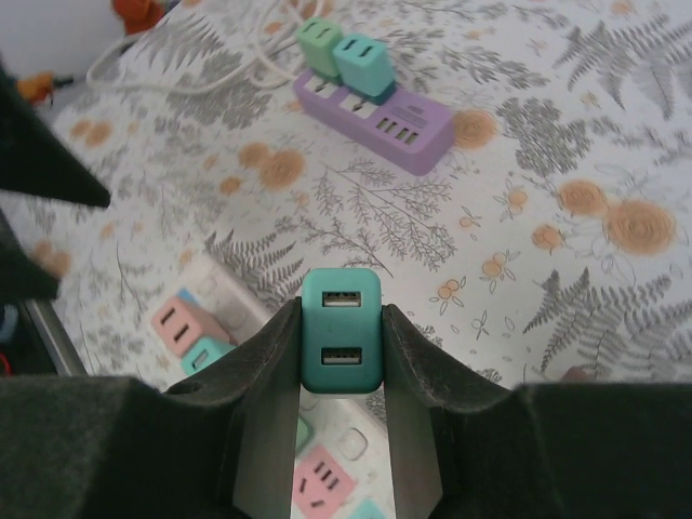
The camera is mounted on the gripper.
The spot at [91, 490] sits one inch from the camera.
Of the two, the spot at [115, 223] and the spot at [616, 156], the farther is the spot at [115, 223].
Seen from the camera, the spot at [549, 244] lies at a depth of twelve inches.
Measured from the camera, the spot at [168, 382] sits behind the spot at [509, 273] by two inches.
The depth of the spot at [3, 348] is sixteen inches.
